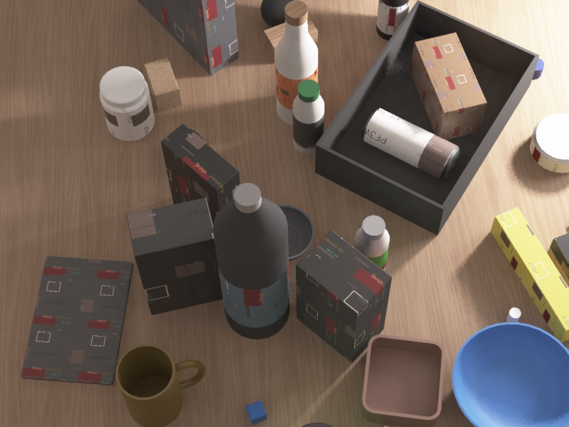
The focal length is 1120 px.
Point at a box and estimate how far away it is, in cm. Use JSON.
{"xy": [534, 270], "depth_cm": 148.7}
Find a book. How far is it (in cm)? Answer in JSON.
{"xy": [78, 321], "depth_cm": 149.7}
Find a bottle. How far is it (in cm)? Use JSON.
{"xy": [308, 117], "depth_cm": 154.9}
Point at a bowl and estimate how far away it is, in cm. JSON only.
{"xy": [513, 378], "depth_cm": 145.5}
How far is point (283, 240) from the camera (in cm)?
129.8
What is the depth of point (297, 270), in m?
1.37
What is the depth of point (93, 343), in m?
1.48
